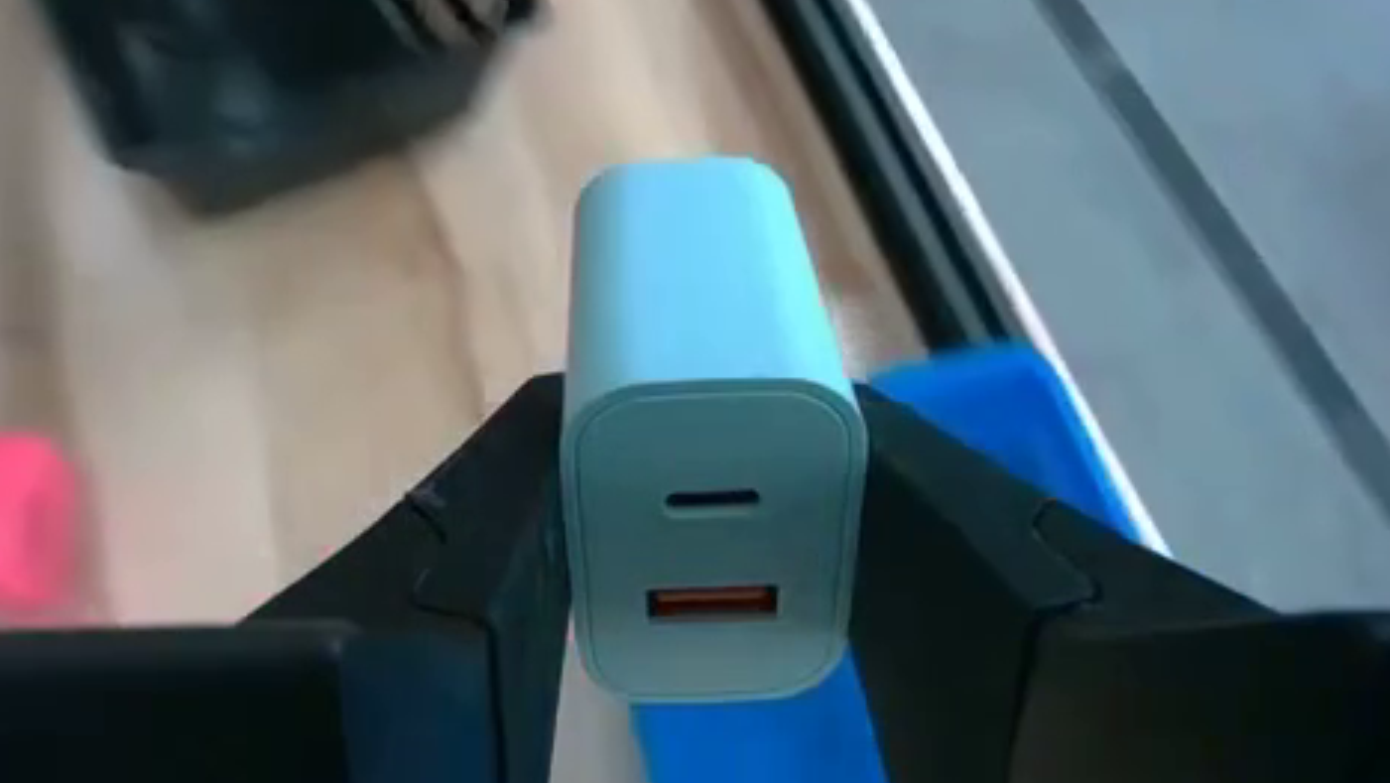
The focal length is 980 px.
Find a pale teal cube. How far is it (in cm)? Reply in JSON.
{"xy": [700, 436], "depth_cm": 8.1}
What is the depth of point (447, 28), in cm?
29.1
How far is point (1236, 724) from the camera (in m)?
0.04
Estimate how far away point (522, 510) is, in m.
0.07
